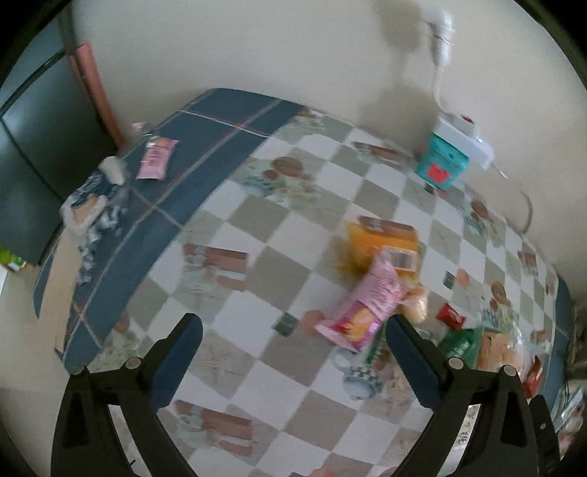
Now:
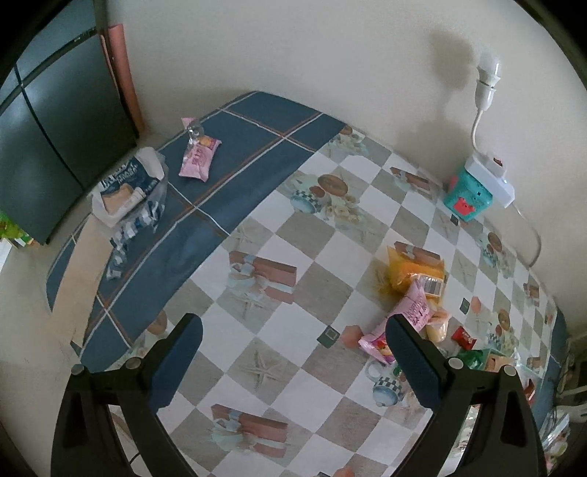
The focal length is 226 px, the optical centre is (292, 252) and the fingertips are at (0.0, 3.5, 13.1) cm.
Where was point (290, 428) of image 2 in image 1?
[254, 425]
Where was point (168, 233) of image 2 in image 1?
[129, 235]
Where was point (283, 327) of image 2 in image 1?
[237, 316]
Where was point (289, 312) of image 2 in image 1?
[241, 300]
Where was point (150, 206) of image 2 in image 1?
[109, 210]
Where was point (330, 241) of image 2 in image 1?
[284, 223]
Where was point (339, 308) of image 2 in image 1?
[295, 292]
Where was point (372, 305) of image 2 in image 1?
[333, 287]
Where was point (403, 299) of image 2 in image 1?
[366, 277]
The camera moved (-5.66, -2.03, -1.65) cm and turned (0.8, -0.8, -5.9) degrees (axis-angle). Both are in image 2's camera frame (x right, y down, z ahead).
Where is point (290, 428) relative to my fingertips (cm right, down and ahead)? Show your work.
Same point in image 1: (254, 425)
Lens distortion: too large to triangulate
Depth ≈ 20.8 cm
Right of the camera ≈ -0.3 cm
Down from the camera ≈ 21.0 cm
Offset = (right, down, depth) - fingertips = (-0.3, 21.0, 20.8) - (0.0, 3.5, 13.1) = (-0.3, 17.5, 7.7) cm
Between the fingers? no
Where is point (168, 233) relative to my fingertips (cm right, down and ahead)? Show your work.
Same point in image 1: (129, 235)
Lens distortion: too large to triangulate
Depth ≈ 30.0 cm
Right of the camera ≈ -18.5 cm
Down from the camera ≈ -2.7 cm
Offset = (right, down, depth) - fingertips = (-18.5, -2.7, 30.0) - (0.0, 3.5, 13.1) = (-18.5, -6.2, 16.9) cm
Between the fingers? no
